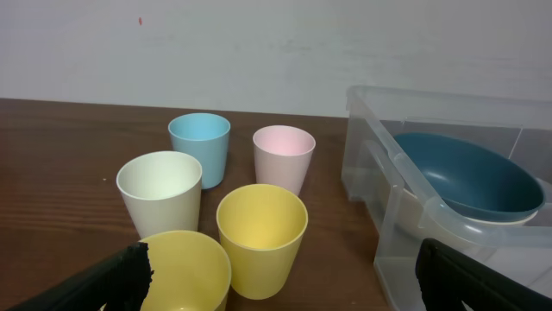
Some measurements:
1. How far forward, along the gripper's axis, is the blue bowl near (486,187) from the tips of the jaws?
226 mm forward.
2. Is the blue bowl near (486,187) found on the right side of the jaws from the camera's view? Yes or no?
yes
